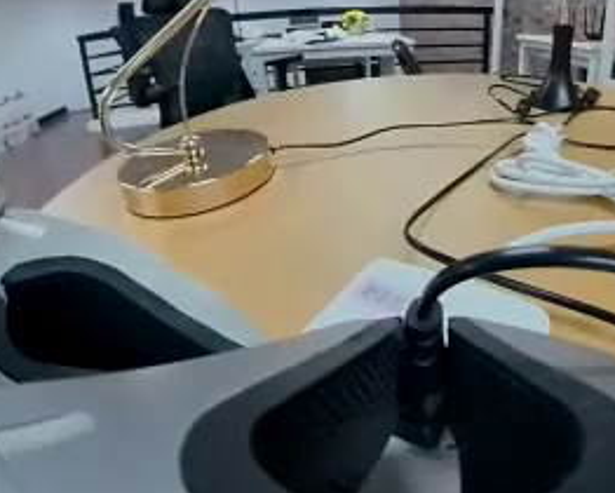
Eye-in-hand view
Measured from the camera, the closer of the spot at (177, 22) and the spot at (397, 160) is the spot at (177, 22).
The straight-line distance between the spot at (414, 163) and the spot at (322, 235) is 13.6 cm.
The real-world distance between the spot at (580, 315) and the spot at (177, 22) is approximately 34.6 cm.
